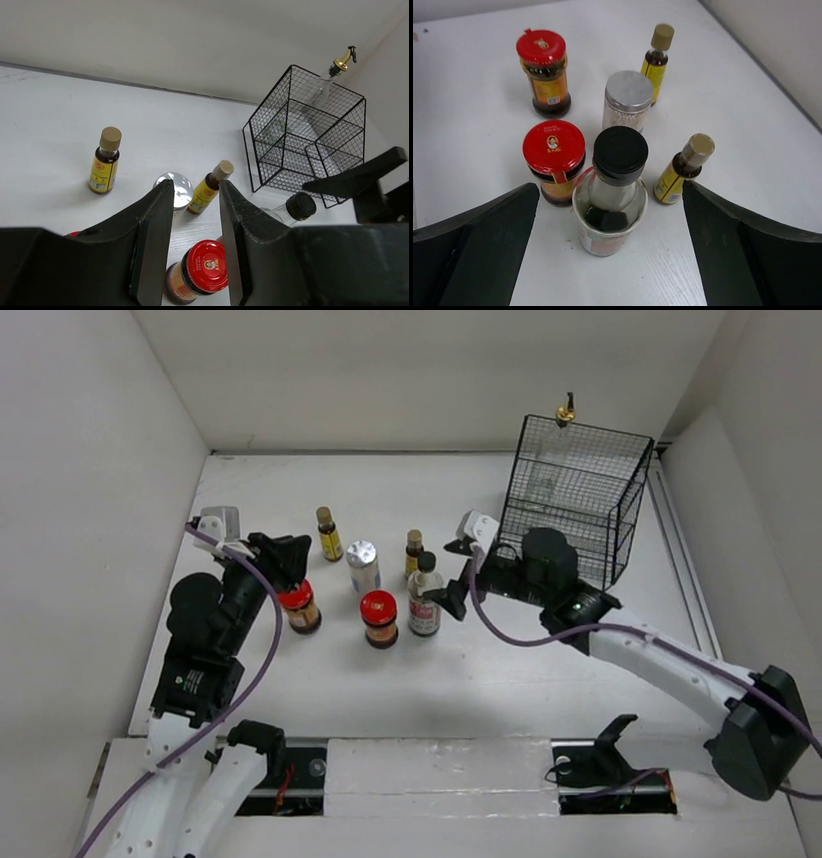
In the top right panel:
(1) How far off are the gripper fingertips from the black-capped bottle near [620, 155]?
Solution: Something like 0.8 in.
